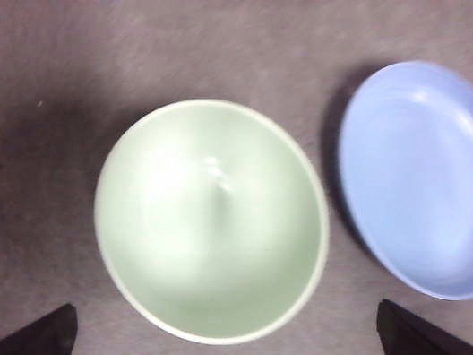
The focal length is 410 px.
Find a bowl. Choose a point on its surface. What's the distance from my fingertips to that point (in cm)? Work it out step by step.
Where the fingertips would meet: pixel (232, 313), depth: about 12.3 cm
Bowl: pixel (211, 220), depth: about 27.7 cm
Forward = object depth - fingertip depth = 27.7 - 12.3 = 15.4 cm
Right of the fingertips: about -1.3 cm
Down from the fingertips: about -2.7 cm
Distance = sqrt(forward^2 + right^2 + down^2) = sqrt(15.4^2 + (-1.3)^2 + (-2.7)^2) = 15.7 cm
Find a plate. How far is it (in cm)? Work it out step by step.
Position in the image: (428, 179)
Edge pixels: (422, 62), (422, 292)
Span in the image = 292 - 62 = 230 px
Physical span: about 19.6 cm
Depth = focal length * physical span / span in the image = 410 * 19.6 / 230 = 34.9 cm
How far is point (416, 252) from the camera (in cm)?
33.5
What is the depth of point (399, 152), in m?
0.349
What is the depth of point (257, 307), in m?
0.243
